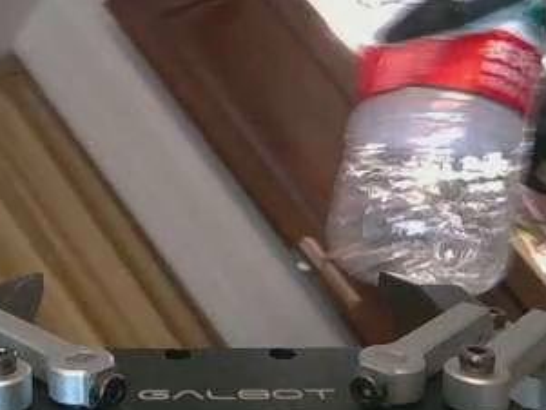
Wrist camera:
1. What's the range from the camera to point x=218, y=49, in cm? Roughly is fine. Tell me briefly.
It's roughly 245 centimeters from the lens.
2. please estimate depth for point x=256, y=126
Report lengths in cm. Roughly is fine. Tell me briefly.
It's about 237 centimeters away.
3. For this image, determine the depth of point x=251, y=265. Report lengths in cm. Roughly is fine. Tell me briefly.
240 centimeters, roughly.
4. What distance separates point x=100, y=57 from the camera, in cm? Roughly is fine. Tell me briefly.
The camera is 244 centimeters from point x=100, y=57.
